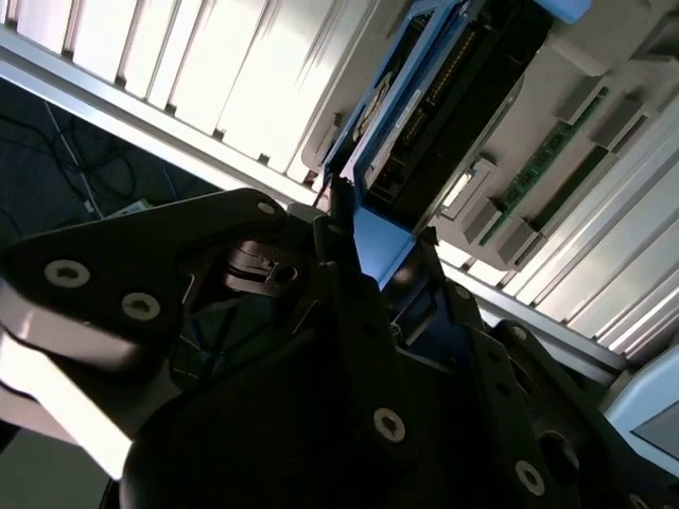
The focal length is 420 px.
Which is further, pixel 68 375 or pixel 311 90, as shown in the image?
pixel 311 90

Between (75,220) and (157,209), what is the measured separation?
1.38 m

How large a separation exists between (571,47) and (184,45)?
0.888 feet

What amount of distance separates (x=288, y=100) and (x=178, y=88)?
8.2 centimetres

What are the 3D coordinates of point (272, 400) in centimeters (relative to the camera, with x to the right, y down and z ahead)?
(-1.1, 2.4, 6.9)

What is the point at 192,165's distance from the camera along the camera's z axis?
338mm

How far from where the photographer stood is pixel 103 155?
1161 millimetres

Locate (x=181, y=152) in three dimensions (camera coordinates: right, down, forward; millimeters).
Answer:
(-124, -80, 333)

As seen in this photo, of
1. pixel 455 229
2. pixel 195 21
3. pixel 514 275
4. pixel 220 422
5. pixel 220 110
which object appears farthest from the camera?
pixel 514 275

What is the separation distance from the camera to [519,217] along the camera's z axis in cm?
34.2

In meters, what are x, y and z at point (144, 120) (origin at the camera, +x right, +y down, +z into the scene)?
(-0.150, -0.103, 0.324)

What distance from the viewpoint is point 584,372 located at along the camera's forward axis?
16.79 inches

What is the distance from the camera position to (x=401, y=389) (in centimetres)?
7.3

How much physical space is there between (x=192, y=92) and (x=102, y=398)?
29.7 cm

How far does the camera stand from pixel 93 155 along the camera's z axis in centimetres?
116.1

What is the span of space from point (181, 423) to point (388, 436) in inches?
1.19

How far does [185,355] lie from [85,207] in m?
0.58

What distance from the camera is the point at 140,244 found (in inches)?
3.14

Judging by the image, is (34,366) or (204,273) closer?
(34,366)

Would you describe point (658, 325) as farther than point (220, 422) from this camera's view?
Yes

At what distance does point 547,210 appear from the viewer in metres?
0.33

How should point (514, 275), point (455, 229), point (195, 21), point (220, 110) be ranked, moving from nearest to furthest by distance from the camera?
point (195, 21)
point (220, 110)
point (455, 229)
point (514, 275)

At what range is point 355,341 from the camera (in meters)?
0.08
